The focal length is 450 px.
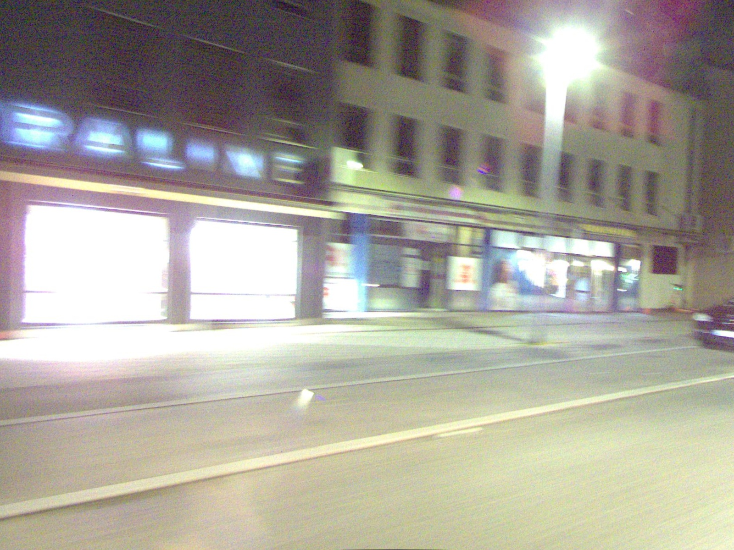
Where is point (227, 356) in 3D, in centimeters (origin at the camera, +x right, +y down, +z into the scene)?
(-221, 125, 738)

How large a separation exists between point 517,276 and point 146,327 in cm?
1239

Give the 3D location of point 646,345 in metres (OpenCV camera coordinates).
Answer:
(6.15, 1.49, 9.56)

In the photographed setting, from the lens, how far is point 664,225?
19708mm

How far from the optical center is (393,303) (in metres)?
14.7

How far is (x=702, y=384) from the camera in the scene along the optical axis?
6382 millimetres

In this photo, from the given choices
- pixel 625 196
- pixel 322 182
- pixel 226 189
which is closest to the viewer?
pixel 226 189

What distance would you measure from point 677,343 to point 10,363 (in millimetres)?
12492

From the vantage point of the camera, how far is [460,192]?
15.2 metres

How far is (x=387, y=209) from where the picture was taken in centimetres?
1392

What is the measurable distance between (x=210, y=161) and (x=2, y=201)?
3.79 meters

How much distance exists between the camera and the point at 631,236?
739 inches

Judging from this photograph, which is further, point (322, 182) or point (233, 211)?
point (322, 182)

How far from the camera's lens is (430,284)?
61.5ft

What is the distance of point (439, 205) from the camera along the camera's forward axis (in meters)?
14.7

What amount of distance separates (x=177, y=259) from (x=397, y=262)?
22.6 feet

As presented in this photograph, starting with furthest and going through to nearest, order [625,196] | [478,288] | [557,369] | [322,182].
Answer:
[625,196], [478,288], [322,182], [557,369]

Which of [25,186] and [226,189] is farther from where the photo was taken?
[226,189]

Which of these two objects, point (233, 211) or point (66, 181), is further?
point (233, 211)

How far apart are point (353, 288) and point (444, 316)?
2920 millimetres

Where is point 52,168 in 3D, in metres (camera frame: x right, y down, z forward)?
(-5.58, -1.82, 8.47)

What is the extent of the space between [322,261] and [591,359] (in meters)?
6.67

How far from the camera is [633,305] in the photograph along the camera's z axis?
19.4 m
